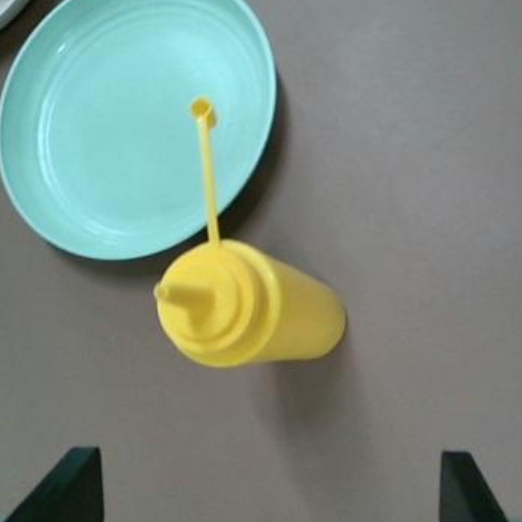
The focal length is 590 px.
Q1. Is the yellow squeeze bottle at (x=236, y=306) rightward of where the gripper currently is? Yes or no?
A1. no

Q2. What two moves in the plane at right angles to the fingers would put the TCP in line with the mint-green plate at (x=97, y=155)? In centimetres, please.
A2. left by 13.5 centimetres, up by 9.8 centimetres

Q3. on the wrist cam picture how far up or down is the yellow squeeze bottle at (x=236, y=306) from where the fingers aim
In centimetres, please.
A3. up by 3.6 centimetres

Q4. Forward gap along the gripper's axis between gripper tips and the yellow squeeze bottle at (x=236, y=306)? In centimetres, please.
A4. 4.4 centimetres

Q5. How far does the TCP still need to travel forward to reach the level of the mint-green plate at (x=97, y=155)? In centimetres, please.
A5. 24.7 centimetres

